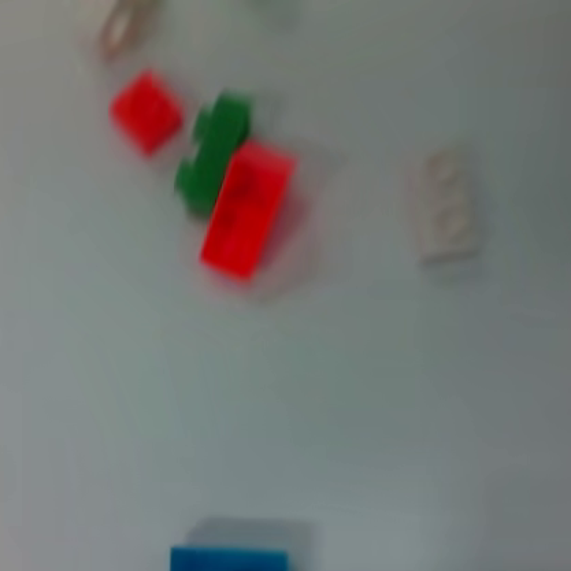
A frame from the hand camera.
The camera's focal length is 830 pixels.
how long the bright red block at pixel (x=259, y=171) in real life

roughly 0.04 metres

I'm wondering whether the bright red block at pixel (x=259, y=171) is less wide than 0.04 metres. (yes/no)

yes

